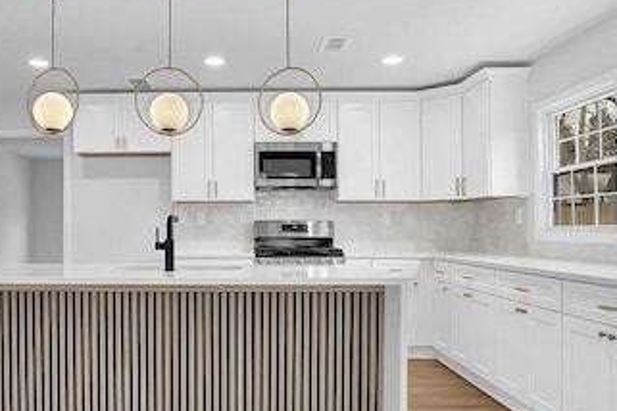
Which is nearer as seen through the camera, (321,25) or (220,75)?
(321,25)

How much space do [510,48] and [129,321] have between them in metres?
3.35

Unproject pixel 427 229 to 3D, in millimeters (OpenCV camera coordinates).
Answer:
(1106, 238, 6047)

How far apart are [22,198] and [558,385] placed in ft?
23.7

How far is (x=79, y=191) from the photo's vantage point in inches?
231

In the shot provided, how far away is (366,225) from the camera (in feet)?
19.7

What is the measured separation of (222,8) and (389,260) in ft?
8.85

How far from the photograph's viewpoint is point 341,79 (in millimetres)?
5438

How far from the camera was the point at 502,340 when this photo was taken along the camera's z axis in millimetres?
3999

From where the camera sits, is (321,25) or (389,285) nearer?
(389,285)

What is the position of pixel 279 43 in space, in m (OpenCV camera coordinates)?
(-0.22, -1.12, 4.31)

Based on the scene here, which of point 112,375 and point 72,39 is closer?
point 112,375

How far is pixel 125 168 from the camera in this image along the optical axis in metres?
5.93

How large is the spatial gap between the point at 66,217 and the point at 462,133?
3778 mm

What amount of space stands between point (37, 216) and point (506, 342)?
23.5 feet

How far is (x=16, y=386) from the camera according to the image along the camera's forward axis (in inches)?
116

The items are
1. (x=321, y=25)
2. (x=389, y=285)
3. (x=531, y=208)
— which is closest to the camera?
(x=389, y=285)

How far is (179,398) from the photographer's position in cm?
301

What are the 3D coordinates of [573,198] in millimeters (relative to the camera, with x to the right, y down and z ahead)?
(1848, -38, 4632)

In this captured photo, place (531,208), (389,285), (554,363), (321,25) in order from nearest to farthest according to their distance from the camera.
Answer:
(389,285), (554,363), (321,25), (531,208)

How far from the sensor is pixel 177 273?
2.88m

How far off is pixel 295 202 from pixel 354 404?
304cm

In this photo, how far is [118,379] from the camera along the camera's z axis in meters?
2.98
